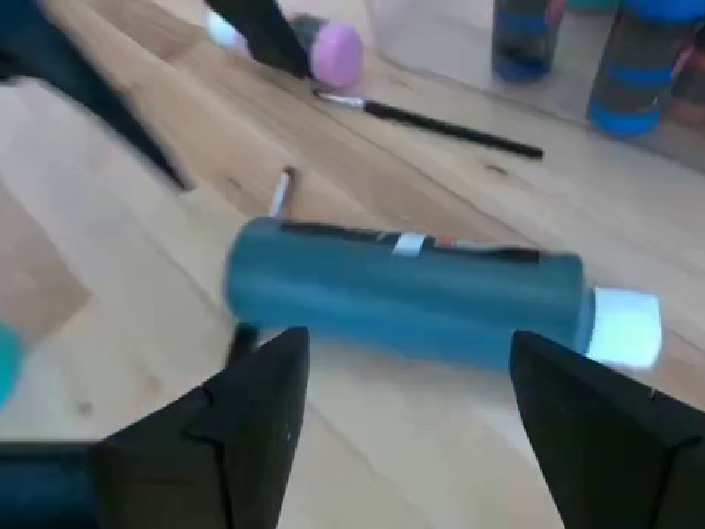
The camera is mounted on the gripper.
What's the depth to the spot at pixel (331, 37) in m? Round it. Just the number.
Answer:
0.27
Depth check: which is nearer the camera, the spot at pixel (94, 172) or the spot at pixel (588, 159)?
Answer:
spot at pixel (588, 159)
Is the spot at pixel (460, 53) in front of the spot at pixel (660, 425), as seen from the camera?
Answer:
no
